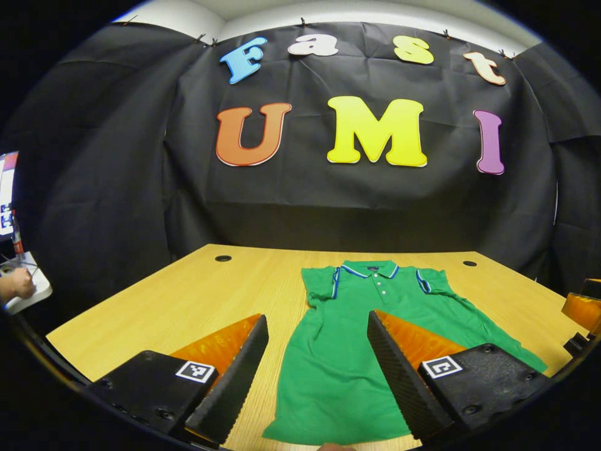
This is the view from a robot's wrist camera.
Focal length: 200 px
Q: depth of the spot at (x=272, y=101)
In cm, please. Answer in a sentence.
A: The camera sees the spot at (x=272, y=101) at a depth of 62.5 cm.
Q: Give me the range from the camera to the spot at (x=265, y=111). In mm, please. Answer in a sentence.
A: The z-distance from the camera to the spot at (x=265, y=111) is 633 mm.
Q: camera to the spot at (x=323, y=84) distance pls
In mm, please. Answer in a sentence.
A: The distance between the lens and the spot at (x=323, y=84) is 582 mm.
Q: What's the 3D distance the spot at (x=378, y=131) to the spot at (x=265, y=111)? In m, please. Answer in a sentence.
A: The distance of the spot at (x=378, y=131) from the spot at (x=265, y=111) is about 0.418 m.
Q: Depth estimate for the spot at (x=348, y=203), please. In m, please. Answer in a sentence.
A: The z-distance from the camera to the spot at (x=348, y=203) is 0.646 m.
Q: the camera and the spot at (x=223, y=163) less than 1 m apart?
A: Yep
